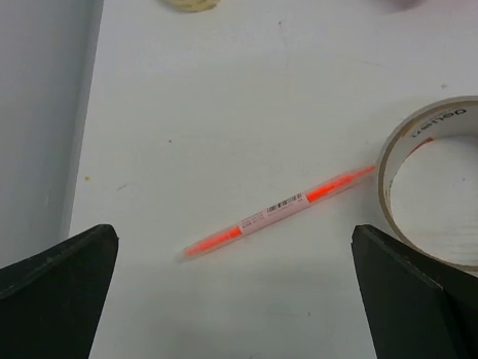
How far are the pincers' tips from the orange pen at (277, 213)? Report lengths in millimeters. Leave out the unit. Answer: 110
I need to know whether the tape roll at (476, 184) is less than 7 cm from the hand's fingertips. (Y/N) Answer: N.
